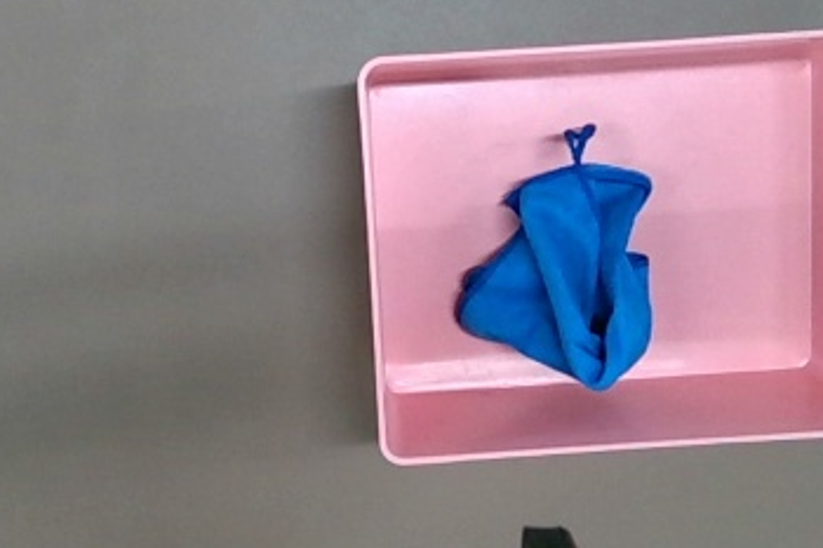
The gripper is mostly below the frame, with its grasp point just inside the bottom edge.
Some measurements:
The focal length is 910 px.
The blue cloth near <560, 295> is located 17.0 in from the end effector's fingertips.
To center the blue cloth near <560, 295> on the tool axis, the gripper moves 6.6 in to the right and 1.4 in down.
